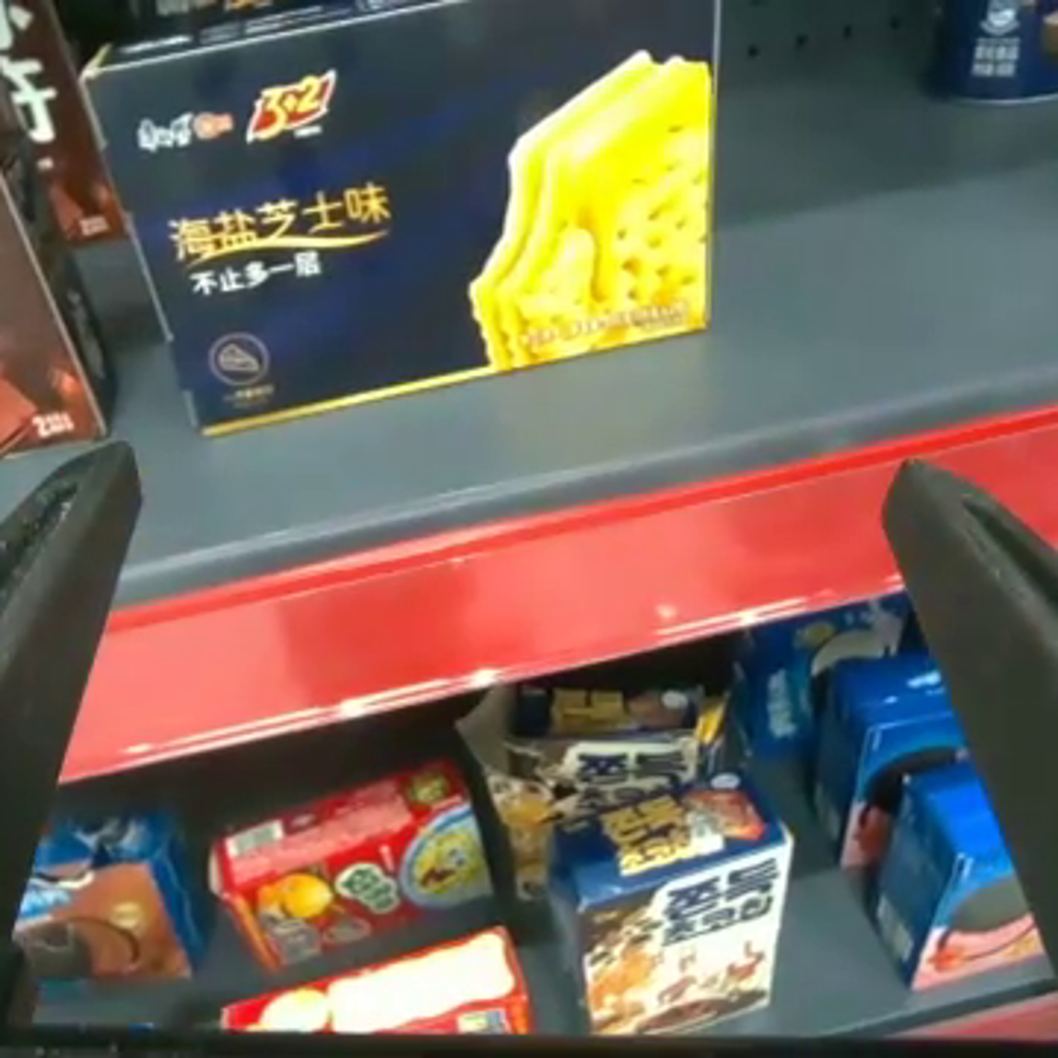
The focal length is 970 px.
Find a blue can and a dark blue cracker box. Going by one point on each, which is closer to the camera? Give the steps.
Blue can: at (1012, 45), depth ≈ 40.5 cm
Dark blue cracker box: at (412, 171), depth ≈ 24.5 cm
Compare the depths: 24.5 < 40.5
Answer: dark blue cracker box
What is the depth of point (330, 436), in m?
0.276
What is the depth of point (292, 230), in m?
0.248
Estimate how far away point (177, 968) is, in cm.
63.6
